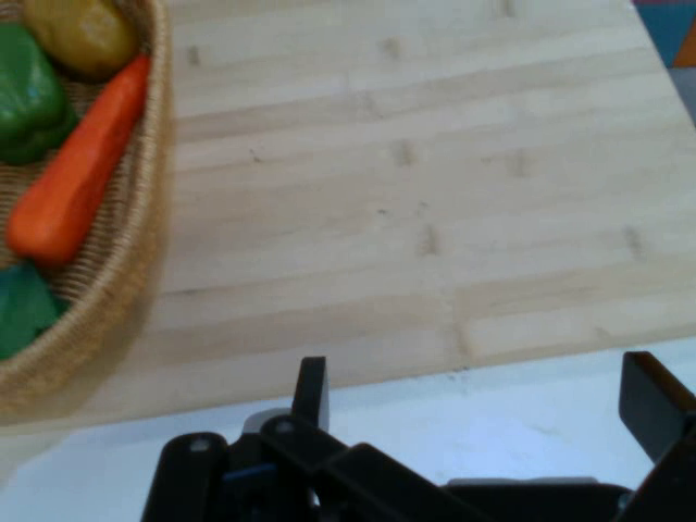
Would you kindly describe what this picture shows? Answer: The picture shows a light wooden surface with a woven basket of vegetable-like items, including an orange carrot and a green pepper, at the left, and a black gripper along the bottom above a white area.
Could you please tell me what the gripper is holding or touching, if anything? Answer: The gripper does not appear to be holding anything, as the space between its black fingers is empty.
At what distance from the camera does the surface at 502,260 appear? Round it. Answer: Estimated at 17 inches.
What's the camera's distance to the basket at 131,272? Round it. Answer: It's about 15 inches away.
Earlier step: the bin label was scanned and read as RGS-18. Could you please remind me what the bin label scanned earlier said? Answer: The bin label was read as RGS-18.
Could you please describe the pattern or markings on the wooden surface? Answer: The pale wood has streaks of grain with a few small darker marks scattered across it.
